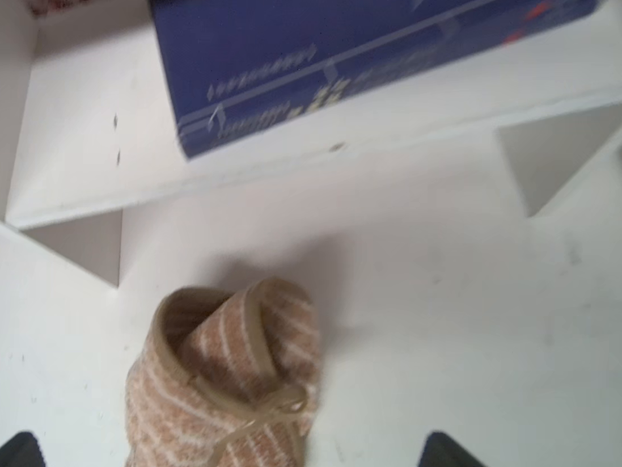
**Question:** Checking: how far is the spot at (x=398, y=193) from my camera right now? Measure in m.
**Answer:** I'd say 0.316 metres.

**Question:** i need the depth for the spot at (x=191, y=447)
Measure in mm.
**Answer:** Depth: 195 millimetres.

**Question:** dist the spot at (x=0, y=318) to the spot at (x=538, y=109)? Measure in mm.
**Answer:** About 402 millimetres.

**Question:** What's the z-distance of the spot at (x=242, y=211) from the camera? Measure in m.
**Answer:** Estimated at 0.317 metres.

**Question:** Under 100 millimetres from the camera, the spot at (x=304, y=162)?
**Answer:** no

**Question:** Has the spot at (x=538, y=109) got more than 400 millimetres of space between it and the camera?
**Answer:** no

